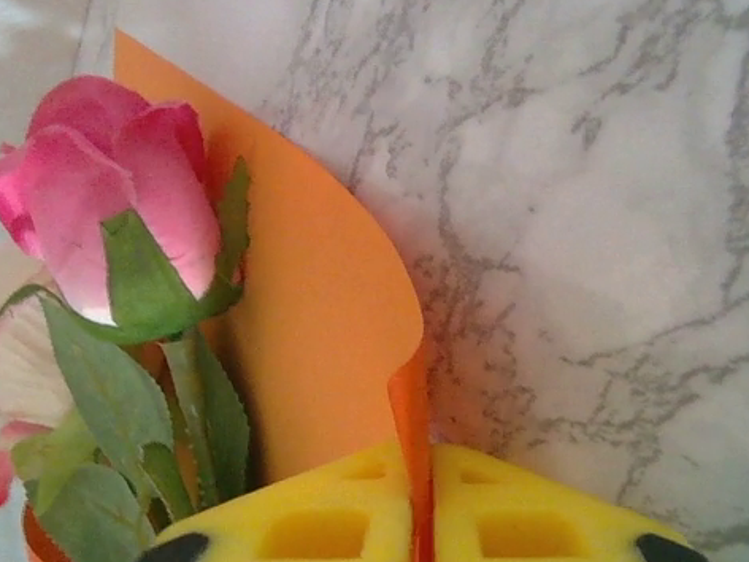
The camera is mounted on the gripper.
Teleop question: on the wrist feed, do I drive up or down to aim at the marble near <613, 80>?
up
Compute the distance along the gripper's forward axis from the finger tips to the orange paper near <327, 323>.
about 35 mm
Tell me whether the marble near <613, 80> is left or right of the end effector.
right
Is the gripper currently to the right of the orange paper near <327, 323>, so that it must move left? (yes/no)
yes
